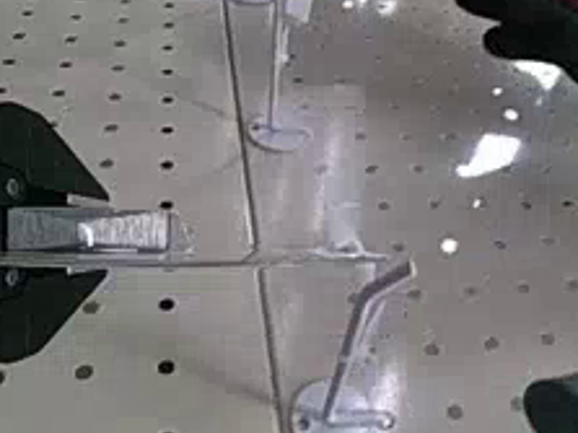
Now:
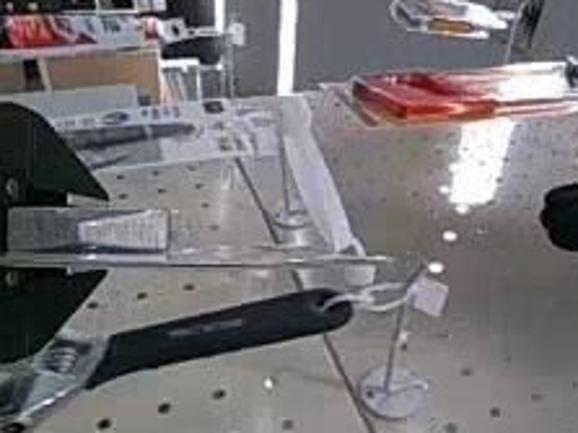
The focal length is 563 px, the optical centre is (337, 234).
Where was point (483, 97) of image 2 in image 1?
out of view
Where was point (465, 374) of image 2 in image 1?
[358, 138]
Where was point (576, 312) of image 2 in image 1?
[496, 123]
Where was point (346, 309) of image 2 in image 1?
out of view
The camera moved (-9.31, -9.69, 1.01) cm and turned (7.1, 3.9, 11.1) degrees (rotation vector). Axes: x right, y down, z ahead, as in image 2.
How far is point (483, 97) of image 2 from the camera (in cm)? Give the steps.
Same point in image 1: out of view, so can't triangulate
Depth ≈ 42.1 cm
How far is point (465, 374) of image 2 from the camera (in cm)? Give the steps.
Same point in image 1: (358, 138)
Lens distortion: small
With the camera's turn undone = (358, 138) rotated by (-7.1, -3.9, -11.1) degrees = (308, 210)
Disparity in y = 210 − 374 = -164 px
Pixels from centre = 210 − 234 = -24 px
Depth = (focal length × move down − pixels from centre × move ahead) / disparity = (563 × (-9.69) − (-24) × 1.01) / (-164) = (-5455.47 − (-24.24)) / (-164) = -5431.23 / (-164) = 33.1 cm
